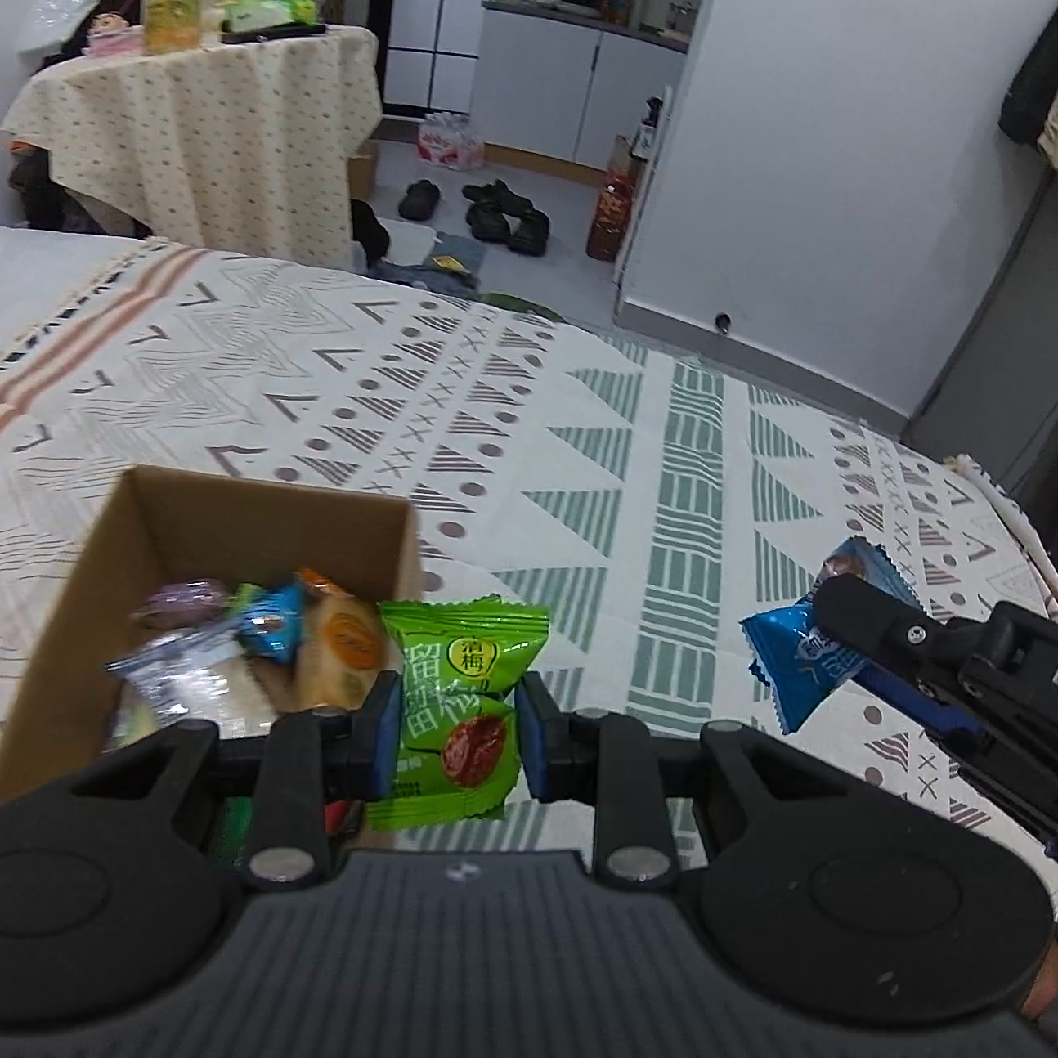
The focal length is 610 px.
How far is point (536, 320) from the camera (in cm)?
59.4
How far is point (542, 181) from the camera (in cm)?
216.6
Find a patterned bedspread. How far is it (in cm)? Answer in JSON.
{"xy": [550, 421], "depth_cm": 49.4}
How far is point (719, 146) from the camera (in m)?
1.089
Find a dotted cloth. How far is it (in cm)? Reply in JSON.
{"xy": [207, 135], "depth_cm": 62.3}
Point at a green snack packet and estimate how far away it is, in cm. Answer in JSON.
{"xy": [460, 715], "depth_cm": 13.9}
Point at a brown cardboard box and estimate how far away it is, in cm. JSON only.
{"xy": [60, 642], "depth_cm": 21.9}
